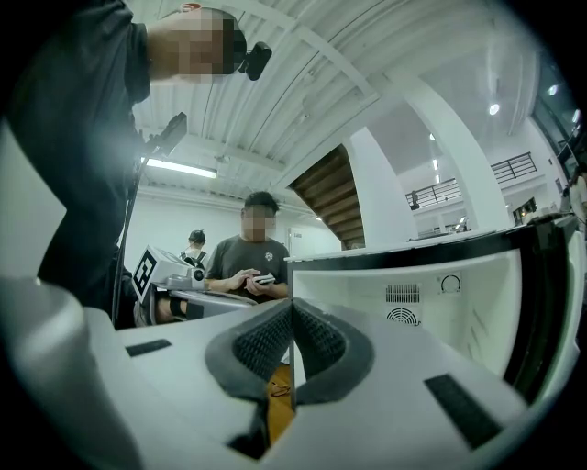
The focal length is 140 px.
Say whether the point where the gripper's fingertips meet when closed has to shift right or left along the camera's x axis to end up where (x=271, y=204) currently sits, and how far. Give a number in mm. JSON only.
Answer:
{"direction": "left", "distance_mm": 116}

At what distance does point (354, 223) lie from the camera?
264.6 cm

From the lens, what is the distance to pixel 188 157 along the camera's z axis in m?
1.80

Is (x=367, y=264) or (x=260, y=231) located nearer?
(x=367, y=264)

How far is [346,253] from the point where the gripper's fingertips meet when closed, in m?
0.15

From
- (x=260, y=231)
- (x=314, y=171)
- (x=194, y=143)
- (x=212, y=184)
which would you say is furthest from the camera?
(x=212, y=184)

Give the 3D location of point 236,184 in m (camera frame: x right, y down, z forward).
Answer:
(-1.206, -1.061, 2.712)

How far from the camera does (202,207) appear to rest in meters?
2.91

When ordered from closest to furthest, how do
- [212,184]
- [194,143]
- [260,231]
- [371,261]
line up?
[371,261]
[260,231]
[194,143]
[212,184]

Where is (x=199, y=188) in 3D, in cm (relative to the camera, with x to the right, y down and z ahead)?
(-215.4, -104.7, 274.3)

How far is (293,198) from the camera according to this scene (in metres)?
3.10

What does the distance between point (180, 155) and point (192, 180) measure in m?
0.78

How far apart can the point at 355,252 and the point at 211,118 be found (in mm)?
2117

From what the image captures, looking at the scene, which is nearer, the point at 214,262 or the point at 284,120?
the point at 214,262

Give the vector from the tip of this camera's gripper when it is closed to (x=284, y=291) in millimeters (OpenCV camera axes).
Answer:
(-41, 279, 657)

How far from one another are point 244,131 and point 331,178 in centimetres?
153.7

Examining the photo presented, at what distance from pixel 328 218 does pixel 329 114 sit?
1.95m

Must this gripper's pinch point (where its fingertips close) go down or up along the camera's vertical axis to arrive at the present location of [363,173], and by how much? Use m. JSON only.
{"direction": "up", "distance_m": 0.692}

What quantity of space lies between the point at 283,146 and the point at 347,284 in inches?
83.53

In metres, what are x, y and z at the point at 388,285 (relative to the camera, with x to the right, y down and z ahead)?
(0.260, 0.142, 0.321)

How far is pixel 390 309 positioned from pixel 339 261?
253mm

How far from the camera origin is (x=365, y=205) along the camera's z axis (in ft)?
4.09

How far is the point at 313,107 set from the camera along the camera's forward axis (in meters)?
1.28

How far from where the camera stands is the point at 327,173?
2201 mm

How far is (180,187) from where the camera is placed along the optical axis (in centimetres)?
253.0

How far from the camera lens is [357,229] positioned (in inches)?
105.35
